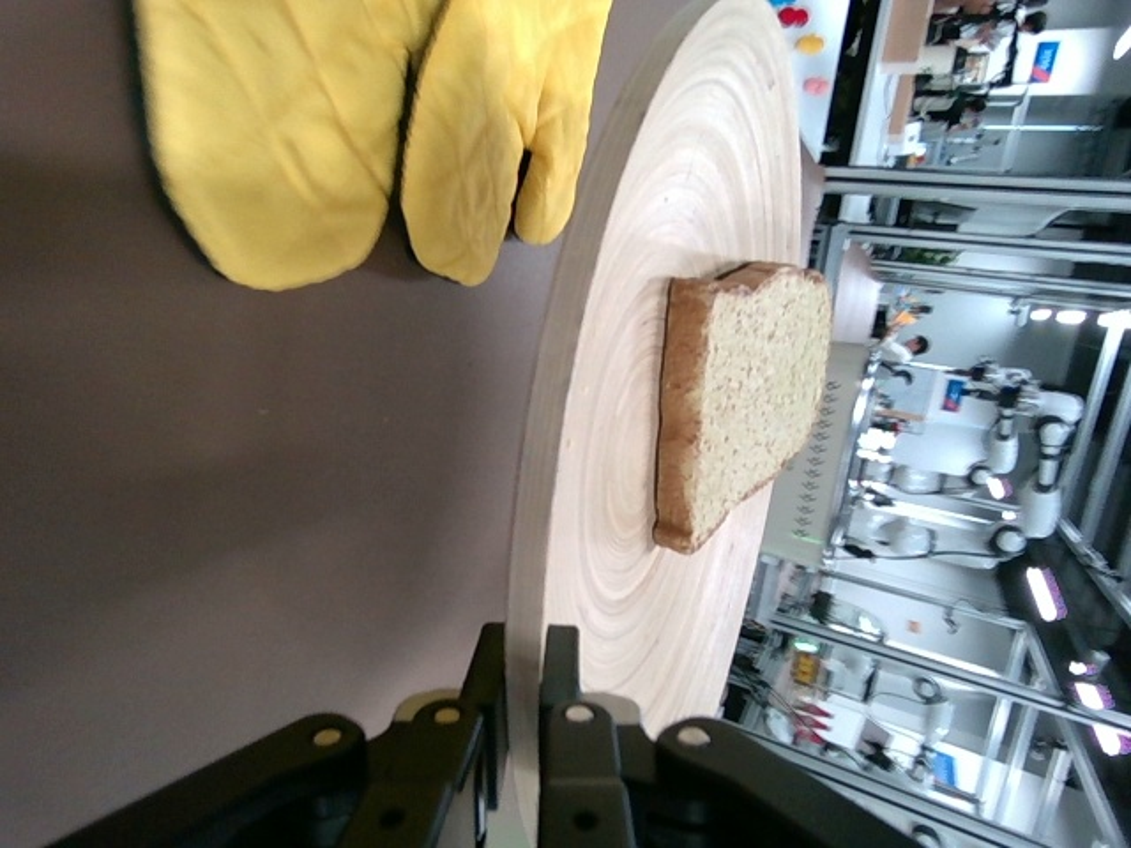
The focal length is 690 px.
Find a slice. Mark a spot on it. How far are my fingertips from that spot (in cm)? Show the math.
Where the fingertips would meet: at (528, 690), depth ≈ 16.4 cm
Slice: at (748, 331), depth ≈ 25.9 cm
Ahead = object depth - fingertip depth = 25.9 - 16.4 = 9.5 cm
Right of the fingertips ≈ 7.7 cm
Down from the fingertips ≈ -10.0 cm
Distance = √(ahead² + right² + down²) = √(9.5² + 7.7² + (-10.0)²) = 15.8 cm
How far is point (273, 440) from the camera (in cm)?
25.2
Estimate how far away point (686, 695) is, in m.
0.315
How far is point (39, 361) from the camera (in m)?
0.177
